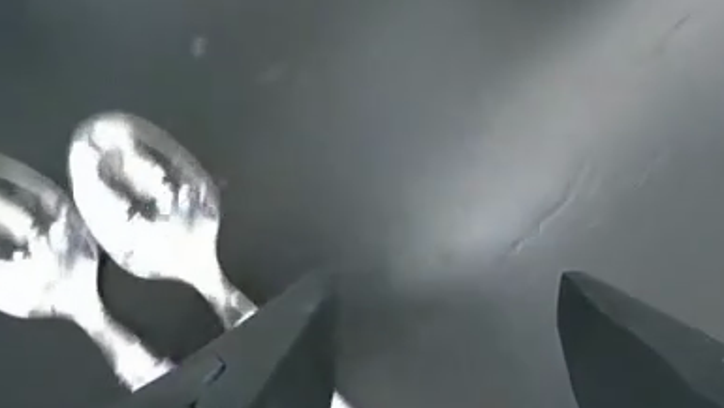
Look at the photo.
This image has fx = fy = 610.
point (185, 198) depth estimate: 19.8 cm.
distance camera to point (709, 100): 21.9 cm.
point (409, 292) distance from viewpoint: 20.3 cm.
direct distance point (185, 198)–point (326, 220): 4.6 cm.
point (232, 62) depth from viewpoint: 20.3 cm.
lens-to-point (565, 249) distance: 21.0 cm.
point (326, 220) depth value: 20.2 cm.
